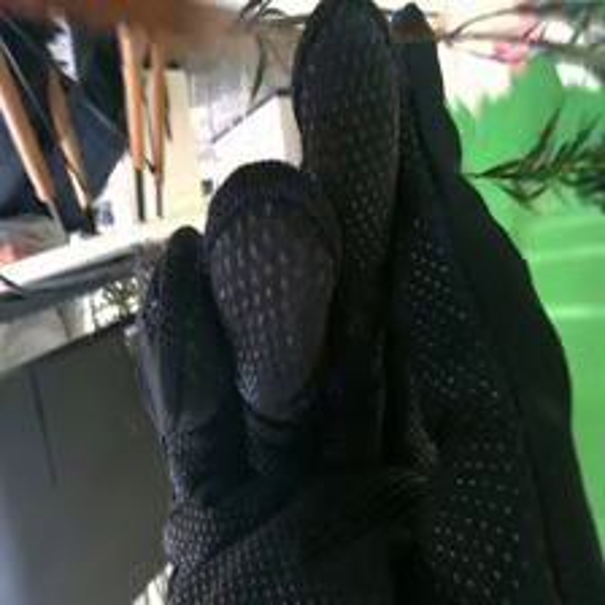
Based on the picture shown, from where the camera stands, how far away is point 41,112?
782 millimetres

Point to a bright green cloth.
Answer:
(568, 290)

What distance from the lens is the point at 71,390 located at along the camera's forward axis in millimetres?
571
